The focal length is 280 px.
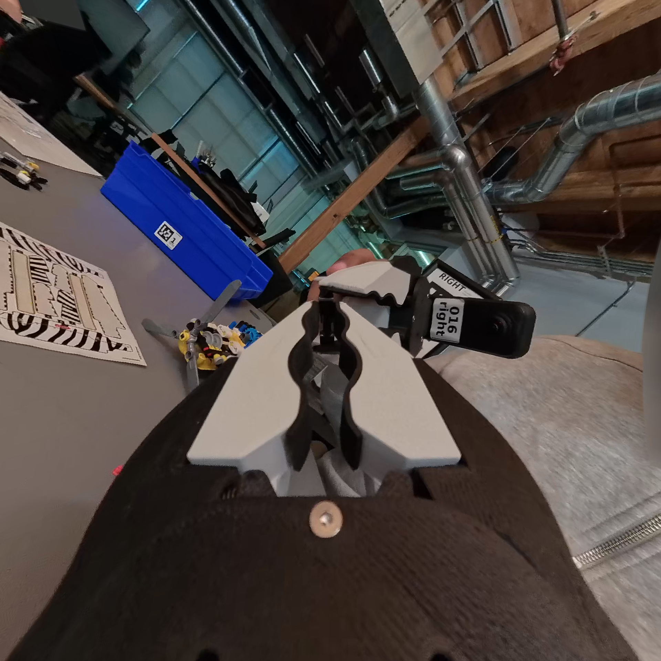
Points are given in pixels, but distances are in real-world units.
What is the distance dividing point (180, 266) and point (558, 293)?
11.262 feet

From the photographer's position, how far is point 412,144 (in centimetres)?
286.6

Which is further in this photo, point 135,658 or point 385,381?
point 385,381

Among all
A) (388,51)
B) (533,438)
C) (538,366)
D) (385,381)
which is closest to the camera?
(385,381)

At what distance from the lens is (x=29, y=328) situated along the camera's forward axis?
17.0 cm

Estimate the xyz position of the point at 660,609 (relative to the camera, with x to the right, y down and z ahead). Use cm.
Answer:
(20.3, 17.2, 17.1)

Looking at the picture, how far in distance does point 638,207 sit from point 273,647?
3244 mm

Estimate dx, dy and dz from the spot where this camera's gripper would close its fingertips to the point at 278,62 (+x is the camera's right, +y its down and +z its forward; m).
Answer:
(-0.794, -4.092, 4.096)

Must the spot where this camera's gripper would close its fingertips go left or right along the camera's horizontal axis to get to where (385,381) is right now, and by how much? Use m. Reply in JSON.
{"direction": "right", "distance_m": 0.017}

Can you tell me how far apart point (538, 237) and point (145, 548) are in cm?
416.5

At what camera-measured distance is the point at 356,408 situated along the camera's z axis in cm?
7.7

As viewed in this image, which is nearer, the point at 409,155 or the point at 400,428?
the point at 400,428

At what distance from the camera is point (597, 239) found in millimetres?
2712

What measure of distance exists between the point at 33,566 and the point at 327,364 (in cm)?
29.1

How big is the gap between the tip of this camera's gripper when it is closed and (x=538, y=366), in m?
0.30

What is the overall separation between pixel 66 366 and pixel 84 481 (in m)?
0.08

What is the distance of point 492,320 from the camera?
223 millimetres

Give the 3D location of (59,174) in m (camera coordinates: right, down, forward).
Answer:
(-0.383, -0.220, 0.391)

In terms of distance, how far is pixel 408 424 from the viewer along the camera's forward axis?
0.07 m

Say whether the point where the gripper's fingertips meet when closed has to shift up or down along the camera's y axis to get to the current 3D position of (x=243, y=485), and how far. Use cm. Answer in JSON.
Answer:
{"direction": "down", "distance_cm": 4.7}

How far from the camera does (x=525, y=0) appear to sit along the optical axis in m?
2.04

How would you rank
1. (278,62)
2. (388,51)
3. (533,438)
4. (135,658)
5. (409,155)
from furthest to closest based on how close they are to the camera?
(278,62)
(409,155)
(388,51)
(533,438)
(135,658)

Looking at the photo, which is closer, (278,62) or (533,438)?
(533,438)

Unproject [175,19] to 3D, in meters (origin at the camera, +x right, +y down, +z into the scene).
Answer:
(-2.778, -5.572, 4.968)

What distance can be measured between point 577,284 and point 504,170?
1.35 meters

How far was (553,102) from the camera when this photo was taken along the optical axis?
7.777ft

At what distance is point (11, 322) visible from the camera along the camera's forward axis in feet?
0.54
